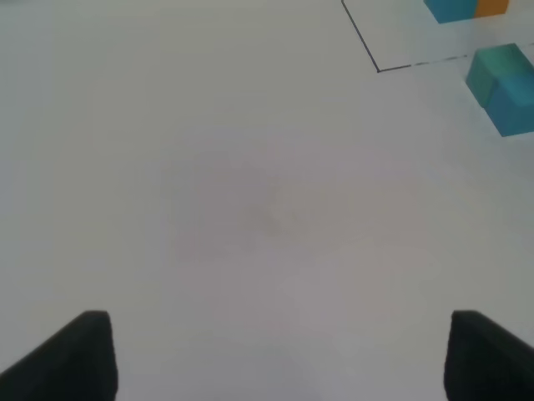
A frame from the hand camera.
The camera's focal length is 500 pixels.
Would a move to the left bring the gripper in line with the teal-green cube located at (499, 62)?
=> No.
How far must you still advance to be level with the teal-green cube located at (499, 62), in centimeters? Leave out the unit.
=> 38.8
